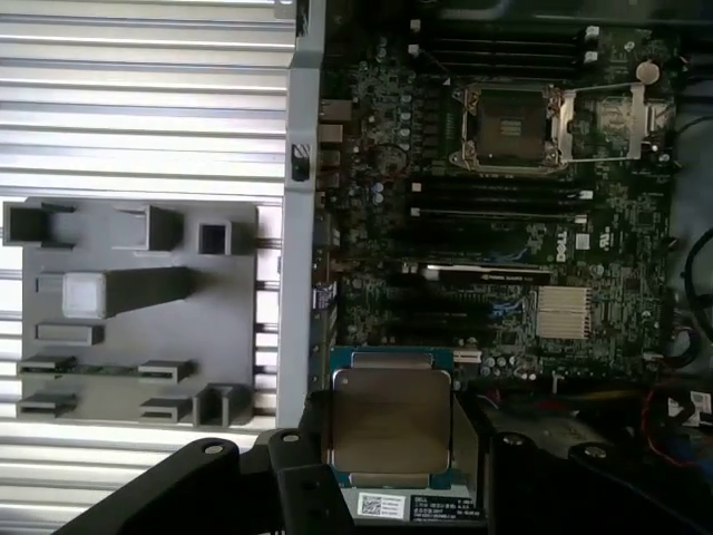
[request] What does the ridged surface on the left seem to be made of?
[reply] Metal, probably aluminium
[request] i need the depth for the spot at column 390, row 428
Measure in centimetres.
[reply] About 15.8cm.
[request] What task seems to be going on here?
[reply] Installing or removing a computer processor
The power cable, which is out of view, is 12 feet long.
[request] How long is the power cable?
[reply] 12 feet
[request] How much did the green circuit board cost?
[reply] The photo doesn't show what the circuit board cost, so I can't tell.
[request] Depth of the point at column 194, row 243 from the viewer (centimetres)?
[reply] About 40.4cm.
